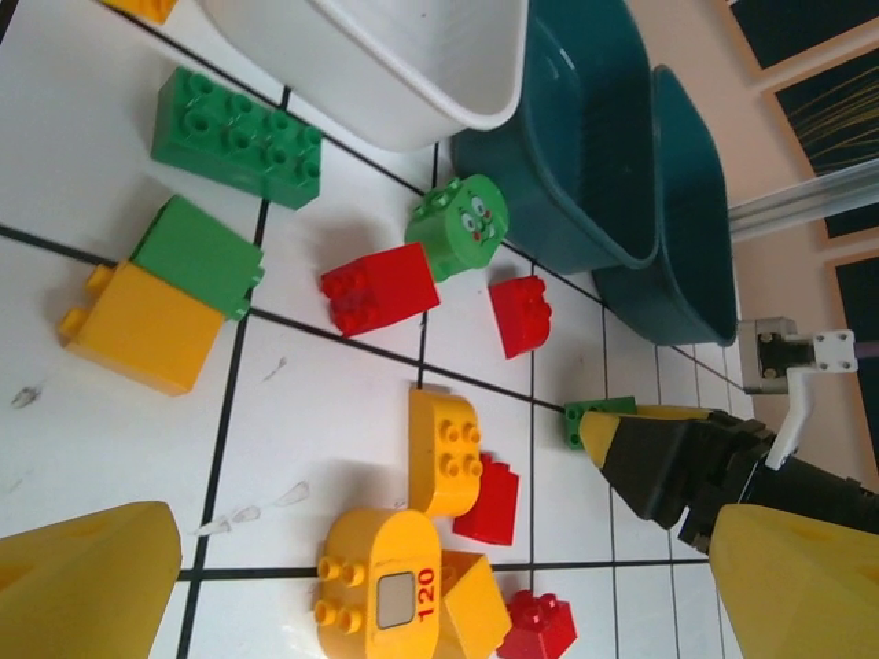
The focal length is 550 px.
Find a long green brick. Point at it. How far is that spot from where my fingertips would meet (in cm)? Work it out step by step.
Where the fingertips would meet: at (445, 530), depth ≈ 9.4 cm
Long green brick: at (214, 133), depth ≈ 20.4 cm
Forward = object depth − fingertip depth = 20.4 − 9.4 = 11.0 cm
Right of the fingertips ≈ -8.5 cm
Down from the fingertips ≈ -10.9 cm
Straight-line distance = √(forward² + right² + down²) = √(11.0² + (-8.5)² + (-10.9)²) = 17.7 cm
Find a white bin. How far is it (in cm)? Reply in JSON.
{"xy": [407, 72], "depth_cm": 22.2}
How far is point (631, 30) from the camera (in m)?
0.45
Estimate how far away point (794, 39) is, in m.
0.55
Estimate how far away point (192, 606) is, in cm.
18.6
